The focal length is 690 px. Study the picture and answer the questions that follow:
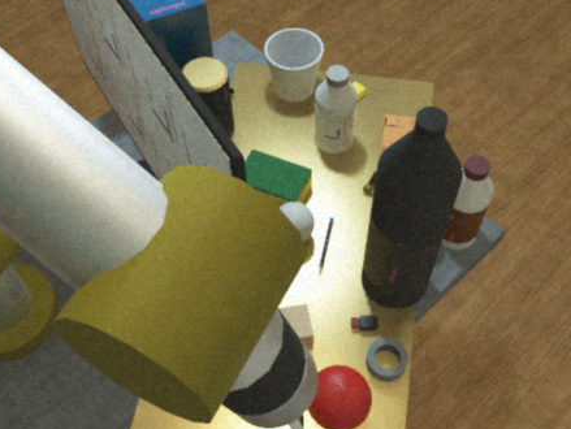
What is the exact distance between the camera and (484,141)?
204.2 cm

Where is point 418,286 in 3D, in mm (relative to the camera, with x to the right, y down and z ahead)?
(163, 89, 844)

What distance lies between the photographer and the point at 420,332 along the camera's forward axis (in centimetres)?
170.2

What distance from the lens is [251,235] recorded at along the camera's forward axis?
35.5cm

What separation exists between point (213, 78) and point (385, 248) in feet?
1.16

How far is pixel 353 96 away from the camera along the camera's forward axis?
958mm

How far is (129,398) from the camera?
2.703 feet

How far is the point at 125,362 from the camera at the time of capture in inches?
13.50

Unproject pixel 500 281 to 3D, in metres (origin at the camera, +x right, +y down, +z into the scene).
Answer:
(0.555, 0.173, 1.778)

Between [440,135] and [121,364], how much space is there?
40.8 cm

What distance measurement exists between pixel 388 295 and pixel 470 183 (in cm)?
16.9

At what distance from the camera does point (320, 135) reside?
1.01 metres

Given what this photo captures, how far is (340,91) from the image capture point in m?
0.94

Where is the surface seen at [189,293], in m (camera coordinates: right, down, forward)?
(-0.047, 0.038, 0.331)

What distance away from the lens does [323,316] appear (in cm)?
87.9
